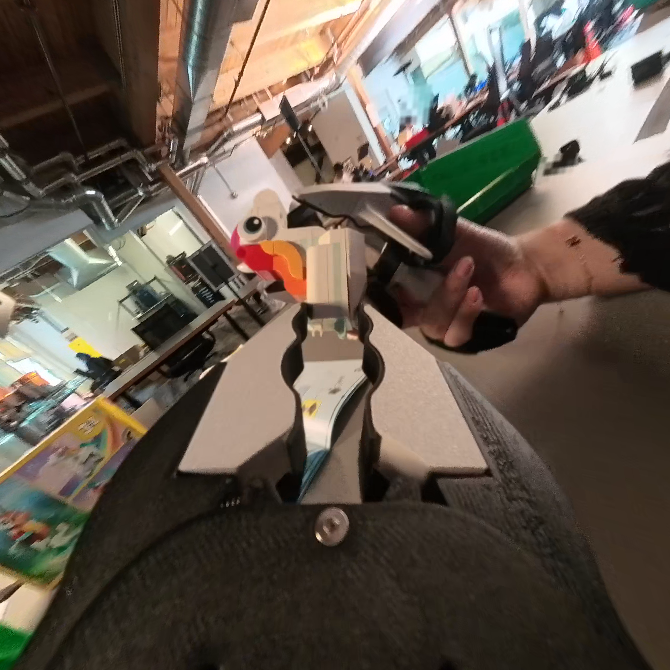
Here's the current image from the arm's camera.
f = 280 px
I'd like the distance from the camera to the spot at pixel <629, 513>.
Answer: 13 cm.
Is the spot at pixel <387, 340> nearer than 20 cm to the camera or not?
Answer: Yes.
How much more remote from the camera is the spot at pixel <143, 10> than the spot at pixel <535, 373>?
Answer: 216 cm.
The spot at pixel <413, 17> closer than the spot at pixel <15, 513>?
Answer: No.
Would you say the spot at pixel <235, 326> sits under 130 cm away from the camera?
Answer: No.
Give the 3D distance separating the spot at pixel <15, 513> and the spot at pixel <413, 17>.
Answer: 764 cm.
